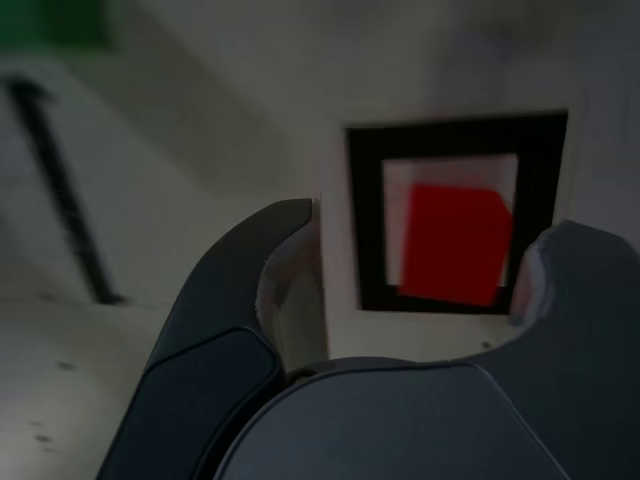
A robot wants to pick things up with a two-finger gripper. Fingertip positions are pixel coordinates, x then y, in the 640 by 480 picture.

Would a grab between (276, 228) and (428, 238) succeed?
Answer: No

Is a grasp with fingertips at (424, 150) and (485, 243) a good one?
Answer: No

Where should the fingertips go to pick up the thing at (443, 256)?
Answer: [[383, 235], [518, 247]]

